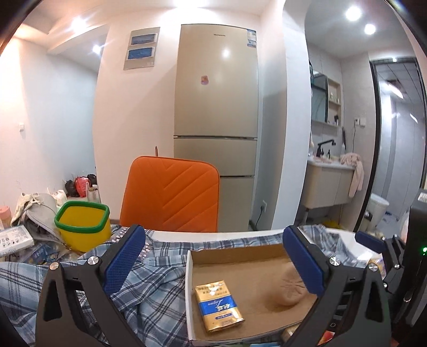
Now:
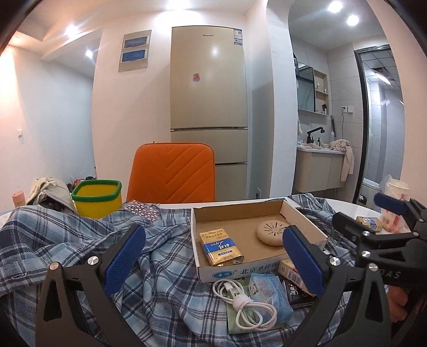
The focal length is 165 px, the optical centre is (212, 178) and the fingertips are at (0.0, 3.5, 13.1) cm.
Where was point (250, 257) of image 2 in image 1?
[253, 327]
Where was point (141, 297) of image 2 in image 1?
out of view
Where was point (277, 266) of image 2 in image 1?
[281, 332]
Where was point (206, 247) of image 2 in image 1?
[202, 307]
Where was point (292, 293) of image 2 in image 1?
out of view
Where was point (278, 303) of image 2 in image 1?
out of view
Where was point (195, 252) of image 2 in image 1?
[188, 313]
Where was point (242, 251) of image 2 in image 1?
[243, 314]
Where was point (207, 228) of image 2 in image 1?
[205, 275]
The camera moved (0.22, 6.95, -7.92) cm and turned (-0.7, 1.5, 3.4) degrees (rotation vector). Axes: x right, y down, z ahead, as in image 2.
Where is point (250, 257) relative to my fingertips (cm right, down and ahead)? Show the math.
Match in image 1: (253, 327)
Lens distortion: too large to triangulate
Estimated depth: about 26.9 cm
Right of the camera: about 7.0 cm
Down from the camera: about 14.5 cm
From the fingertips = (right, down, depth) - fingertips = (7.0, 14.5, 26.9) - (0.0, 3.5, 13.1) = (7.0, 11.0, 13.8) cm
Would the fingertips close on that exact spot? no
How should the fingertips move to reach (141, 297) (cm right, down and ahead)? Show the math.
Match in image 1: out of view, so can't triangulate
Estimated depth: about 17.5 cm
Right of the camera: about -10.4 cm
Down from the camera: about 17.4 cm
From the fingertips = (right, down, depth) - fingertips = (-10.4, 17.4, 17.5) - (0.0, 3.5, 13.1) = (-10.4, 13.9, 4.4) cm
Would the fingertips close on that exact spot? no
